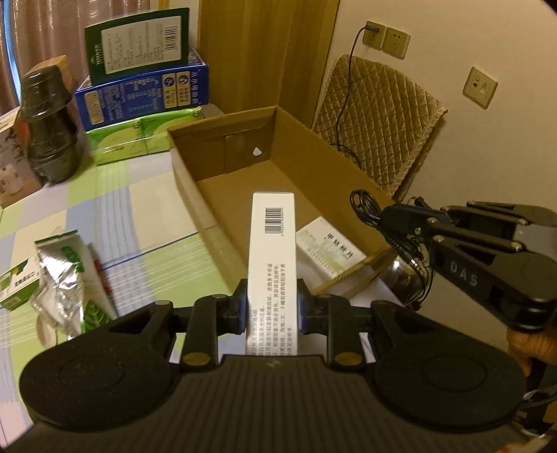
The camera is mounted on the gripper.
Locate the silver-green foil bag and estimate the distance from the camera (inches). [70, 271], 10.3 in
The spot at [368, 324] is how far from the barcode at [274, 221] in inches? Approx. 3.3 in
